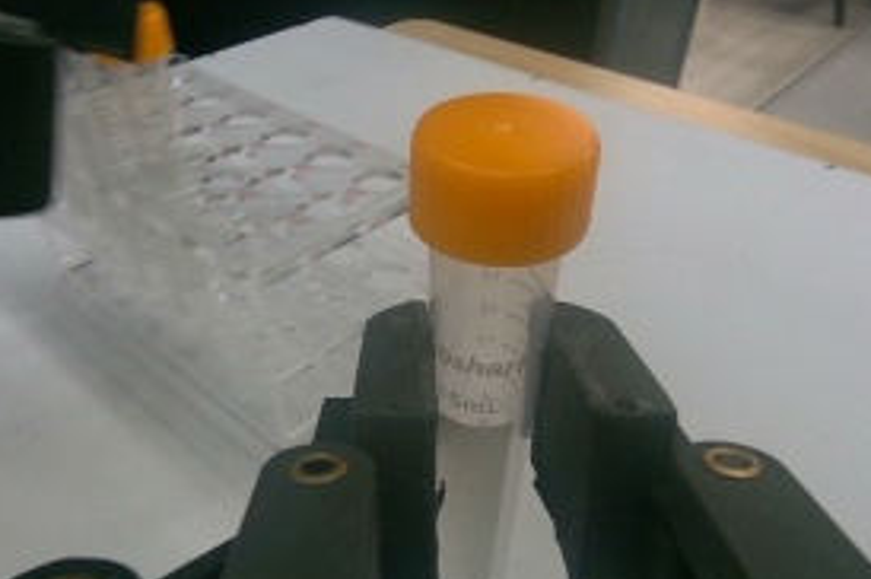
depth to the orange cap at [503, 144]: 0.06 m
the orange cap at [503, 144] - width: 0.02 m
